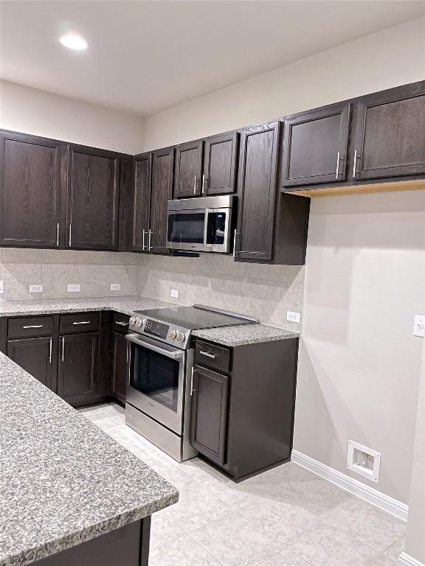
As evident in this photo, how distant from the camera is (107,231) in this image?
163 inches

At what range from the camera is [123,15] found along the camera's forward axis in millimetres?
2512

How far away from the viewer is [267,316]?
10.9 feet

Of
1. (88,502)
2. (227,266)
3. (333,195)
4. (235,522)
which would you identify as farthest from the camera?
(227,266)

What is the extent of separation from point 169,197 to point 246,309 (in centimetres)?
121

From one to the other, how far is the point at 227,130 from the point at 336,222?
1.38 metres

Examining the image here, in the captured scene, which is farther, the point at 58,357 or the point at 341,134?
the point at 58,357

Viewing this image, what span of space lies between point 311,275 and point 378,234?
58 centimetres

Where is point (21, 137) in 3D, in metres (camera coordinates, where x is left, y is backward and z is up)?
(1.62, -3.60, 1.24)

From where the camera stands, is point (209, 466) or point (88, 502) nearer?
point (88, 502)

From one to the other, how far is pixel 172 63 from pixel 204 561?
3.20m

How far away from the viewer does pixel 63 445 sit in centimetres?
127

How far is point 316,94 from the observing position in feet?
9.65

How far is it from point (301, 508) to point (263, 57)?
3.00 m

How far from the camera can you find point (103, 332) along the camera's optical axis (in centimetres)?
394

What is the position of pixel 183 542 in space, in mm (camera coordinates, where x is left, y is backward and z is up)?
(151, -2203, -1350)

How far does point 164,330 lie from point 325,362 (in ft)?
3.87

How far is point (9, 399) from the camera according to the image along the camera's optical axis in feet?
5.21

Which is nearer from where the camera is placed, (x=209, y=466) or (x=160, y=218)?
(x=209, y=466)

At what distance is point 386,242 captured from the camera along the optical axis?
2.58 m

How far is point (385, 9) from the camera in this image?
2.32 m

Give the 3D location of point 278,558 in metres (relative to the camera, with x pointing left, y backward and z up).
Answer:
(-0.33, -2.12, -1.38)

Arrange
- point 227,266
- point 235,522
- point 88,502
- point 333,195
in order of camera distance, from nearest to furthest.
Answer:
point 88,502 < point 235,522 < point 333,195 < point 227,266
